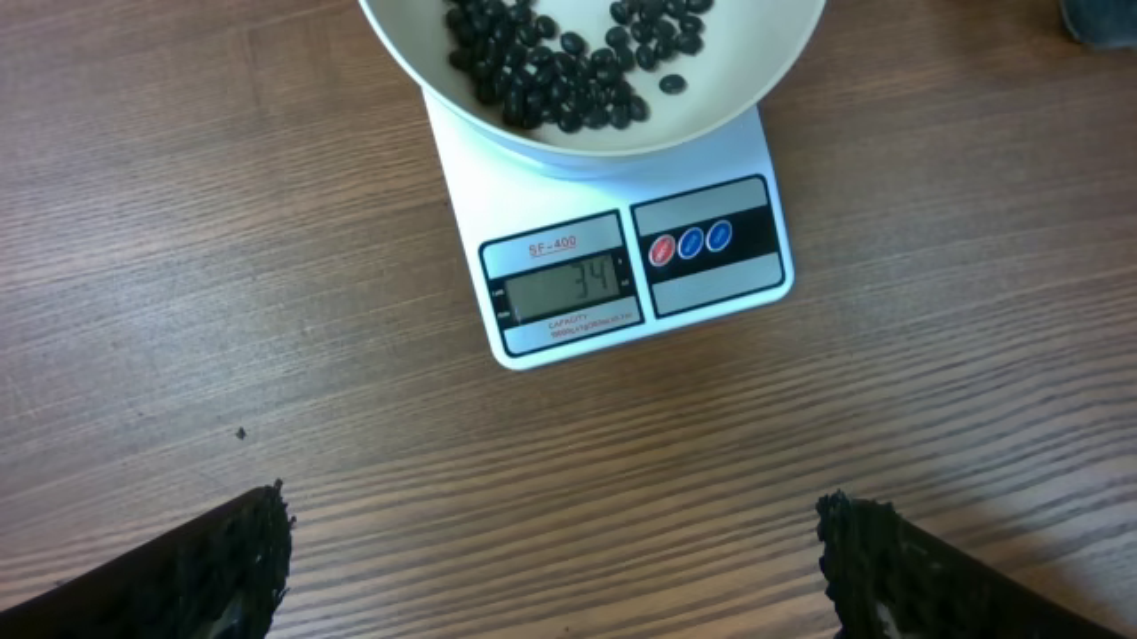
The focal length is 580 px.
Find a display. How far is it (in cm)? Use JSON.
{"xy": [574, 284], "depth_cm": 27.1}
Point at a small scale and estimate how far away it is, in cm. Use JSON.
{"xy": [629, 254], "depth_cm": 27.2}
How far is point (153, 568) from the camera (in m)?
0.066
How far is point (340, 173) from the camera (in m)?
0.281
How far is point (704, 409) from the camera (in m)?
0.295
